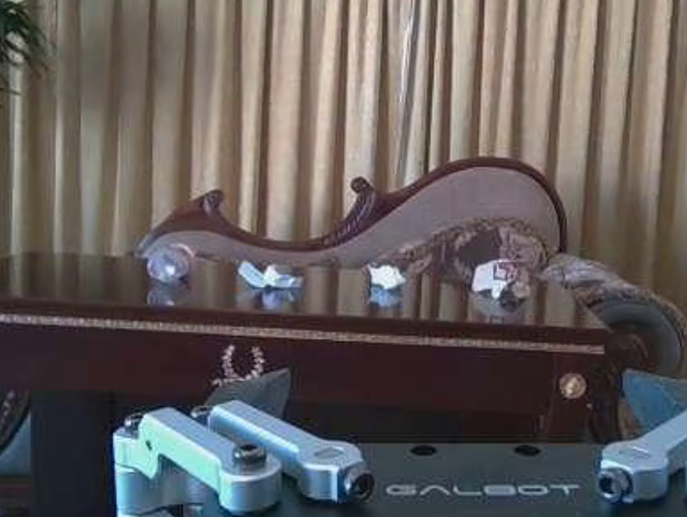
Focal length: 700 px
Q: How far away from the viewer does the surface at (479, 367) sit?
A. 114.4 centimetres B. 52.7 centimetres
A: A
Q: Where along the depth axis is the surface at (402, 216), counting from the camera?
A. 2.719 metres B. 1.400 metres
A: A
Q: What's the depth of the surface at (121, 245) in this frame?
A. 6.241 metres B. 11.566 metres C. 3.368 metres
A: C
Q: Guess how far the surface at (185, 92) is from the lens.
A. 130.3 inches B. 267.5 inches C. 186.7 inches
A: A
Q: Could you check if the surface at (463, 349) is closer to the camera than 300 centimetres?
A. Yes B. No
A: A
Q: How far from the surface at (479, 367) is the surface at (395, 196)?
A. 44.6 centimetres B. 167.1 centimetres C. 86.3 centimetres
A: B
